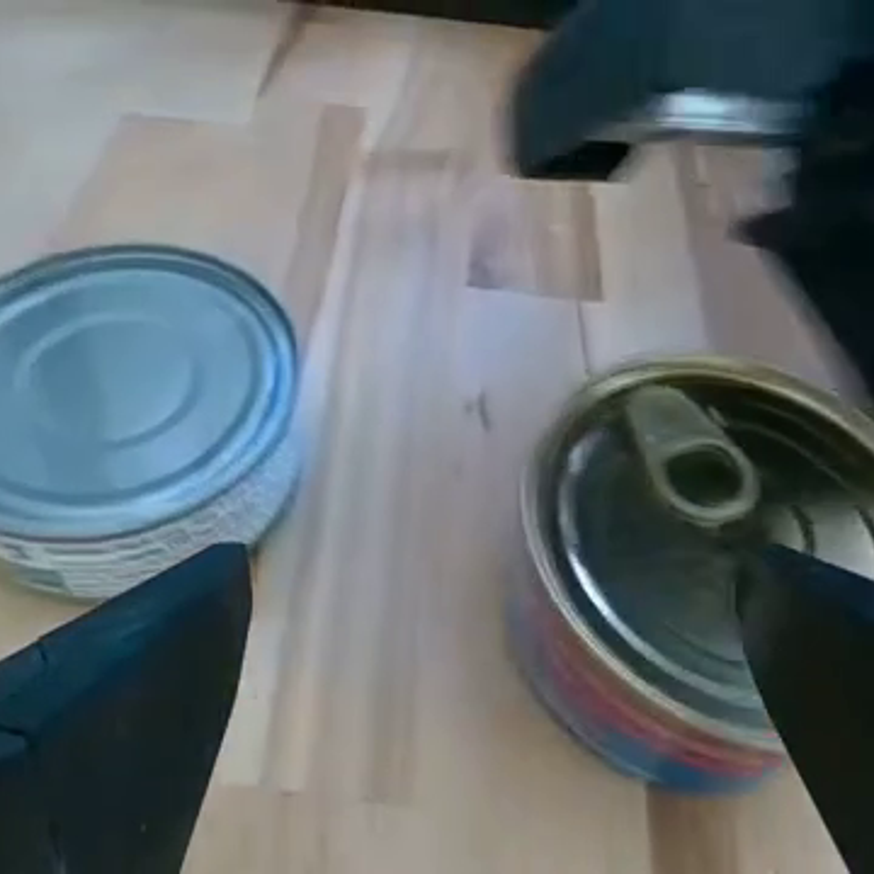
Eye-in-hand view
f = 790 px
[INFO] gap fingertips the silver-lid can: 0.103m.
